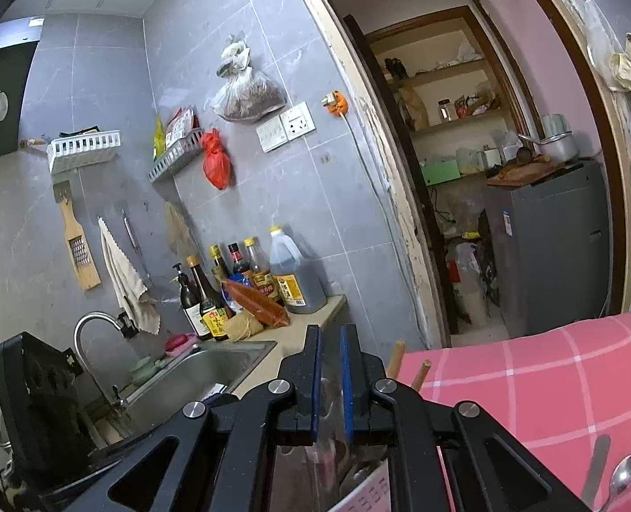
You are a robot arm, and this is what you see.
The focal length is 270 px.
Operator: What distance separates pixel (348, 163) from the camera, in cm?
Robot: Relative to the camera, pixel (348, 163) sits at a depth of 66.3 centimeters.
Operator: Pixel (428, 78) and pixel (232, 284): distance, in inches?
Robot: Measured in 3D, the distance from pixel (428, 78) to pixel (232, 284) is 74.2 inches.
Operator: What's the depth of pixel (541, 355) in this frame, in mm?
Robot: Seen from the camera, pixel (541, 355) lies at a depth of 253 millimeters.
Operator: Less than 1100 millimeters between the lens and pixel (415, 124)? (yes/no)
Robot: No
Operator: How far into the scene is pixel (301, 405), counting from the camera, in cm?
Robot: The z-distance from the camera to pixel (301, 405) is 7.3 centimeters.
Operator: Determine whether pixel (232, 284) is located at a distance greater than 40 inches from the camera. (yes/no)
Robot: No
